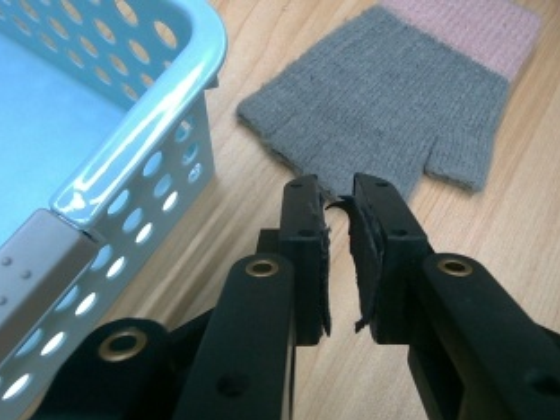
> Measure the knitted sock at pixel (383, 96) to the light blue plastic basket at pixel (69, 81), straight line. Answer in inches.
about 5.9 in
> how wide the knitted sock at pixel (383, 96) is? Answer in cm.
about 10.6 cm
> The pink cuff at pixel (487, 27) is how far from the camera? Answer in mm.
about 204 mm
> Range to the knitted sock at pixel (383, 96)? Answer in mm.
about 189 mm
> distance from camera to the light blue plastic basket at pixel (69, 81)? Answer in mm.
about 183 mm
